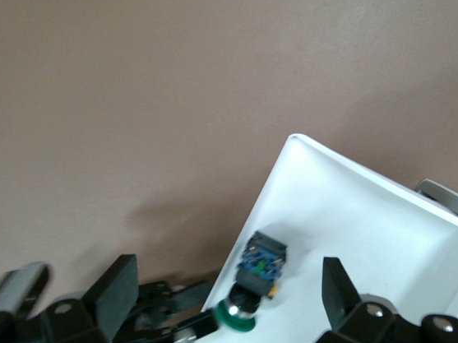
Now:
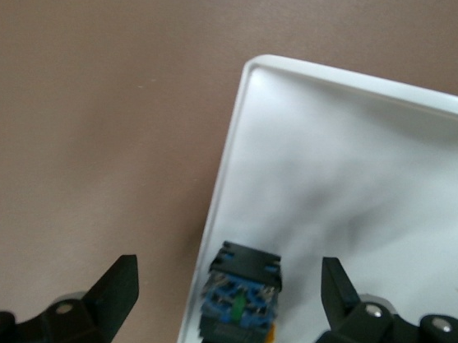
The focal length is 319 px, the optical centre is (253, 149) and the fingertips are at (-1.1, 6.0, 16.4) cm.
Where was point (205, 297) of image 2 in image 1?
[242, 257]
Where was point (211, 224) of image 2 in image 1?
[251, 220]
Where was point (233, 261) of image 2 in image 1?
[261, 241]
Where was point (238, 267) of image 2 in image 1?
[265, 245]
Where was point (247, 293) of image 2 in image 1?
[267, 260]
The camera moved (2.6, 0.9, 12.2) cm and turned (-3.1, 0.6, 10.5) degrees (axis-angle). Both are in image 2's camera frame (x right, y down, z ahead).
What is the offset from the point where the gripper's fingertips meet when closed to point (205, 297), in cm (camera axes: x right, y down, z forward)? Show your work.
Same point in image 1: (242, 257)
Lens distortion: small
With the camera's turn undone = (242, 257) rotated by (3.1, -0.6, -10.5) degrees = (257, 239)
Parallax in y = 239 − 297 = -58 px
Pixels from centre = 239 − 149 = 90 px
Depth = (focal length × move down − pixels from centre × move ahead) ÷ parallax = (319 × 0.9 − 90 × 12.2) ÷ (-58) = (287.1 − 1098) ÷ (-58) = -810.9 ÷ (-58) = 14.0 cm
Right of the camera = (x − centre x) × depth ÷ focal length = (205 − 253) × 14.0 ÷ 319 = -2.1 cm
Down from the camera = (y − centre y) × depth ÷ focal length = (297 − 149) × 14.0 ÷ 319 = 6.5 cm
From the fingertips = (right, down, depth) − fingertips = (-2.1, 6.5, 14.0) − (-1.1, 6.0, 16.4) = (-1.0, 0.5, -2.4) cm
Between the fingers? yes
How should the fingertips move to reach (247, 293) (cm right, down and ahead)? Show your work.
Same point in image 1: (267, 260)
Lens distortion: small
With the camera's turn undone = (267, 260) rotated by (3.1, -0.6, -10.5) degrees = (282, 237)
Parallax in y = 237 − 293 = -56 px
Pixels from centre = 237 − 149 = 88 px
Depth = (focal length × move down − pixels from centre × move ahead) ÷ parallax = (319 × 0.9 − 88 × 12.2) ÷ (-56) = (287.1 − 1073.6) ÷ (-56) = -786.5 ÷ (-56) = 14.0 cm
Right of the camera = (x − centre x) × depth ÷ focal length = (247 − 253) × 14.0 ÷ 319 = -0.3 cm
Down from the camera = (y − centre y) × depth ÷ focal length = (293 − 149) × 14.0 ÷ 319 = 6.3 cm
From the fingertips = (right, down, depth) − fingertips = (-0.3, 6.3, 14.0) − (-1.1, 6.0, 16.4) = (0.8, 0.3, -2.4) cm
Between the fingers? yes
